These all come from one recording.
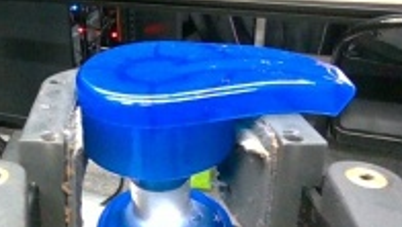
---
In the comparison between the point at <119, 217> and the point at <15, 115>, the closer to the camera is the point at <119, 217>.
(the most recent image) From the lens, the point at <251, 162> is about 87 mm away.
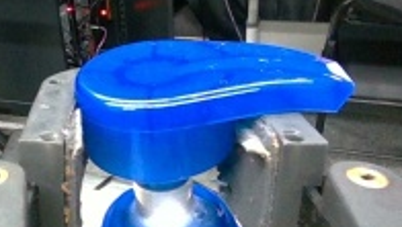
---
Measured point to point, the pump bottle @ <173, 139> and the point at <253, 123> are 16 mm apart.
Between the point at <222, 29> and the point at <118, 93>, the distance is 2023 mm.
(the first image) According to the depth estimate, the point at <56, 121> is 78 mm from the camera.
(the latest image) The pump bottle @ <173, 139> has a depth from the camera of 82 mm.
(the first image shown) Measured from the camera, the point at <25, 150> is 71 mm away.
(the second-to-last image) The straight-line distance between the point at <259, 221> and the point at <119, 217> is 30 mm.
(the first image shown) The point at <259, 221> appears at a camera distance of 86 mm.
